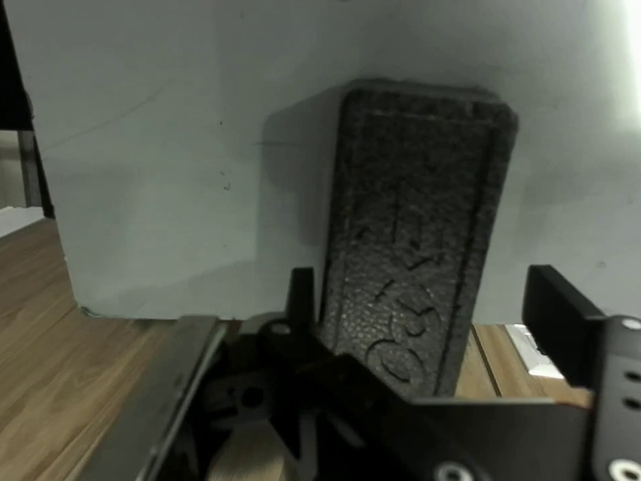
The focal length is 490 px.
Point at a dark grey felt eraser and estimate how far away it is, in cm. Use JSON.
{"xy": [425, 135], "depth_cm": 13.9}
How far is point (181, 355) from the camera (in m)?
0.105
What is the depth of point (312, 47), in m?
0.162
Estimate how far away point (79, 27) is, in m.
0.166
